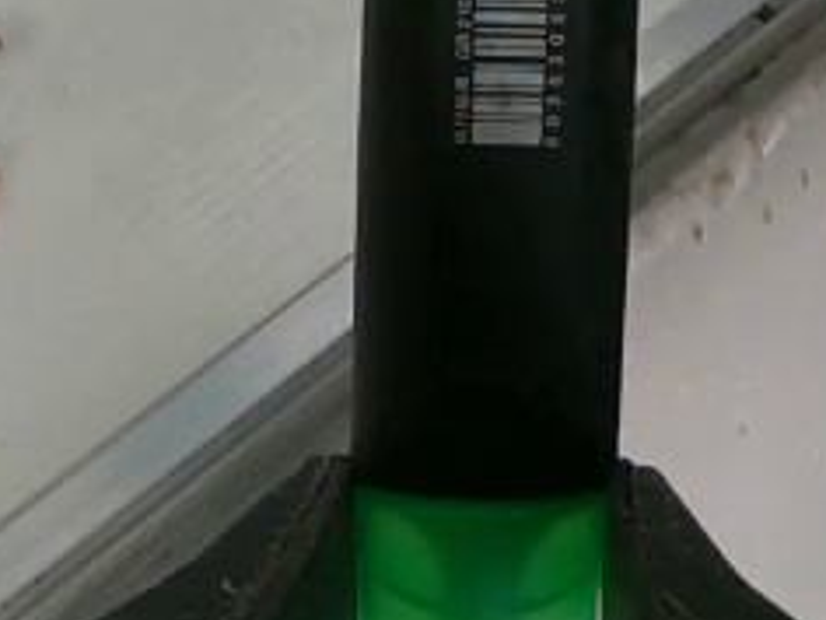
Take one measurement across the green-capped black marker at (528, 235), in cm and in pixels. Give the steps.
Actual span ≈ 2.6 cm
Edge pixels: (359, 229), (625, 239)
Apparent span = √((625 - 359)² + (239 - 229)²) = 266 px
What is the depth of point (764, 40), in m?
0.402
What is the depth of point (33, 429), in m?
0.306
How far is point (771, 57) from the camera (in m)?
0.408
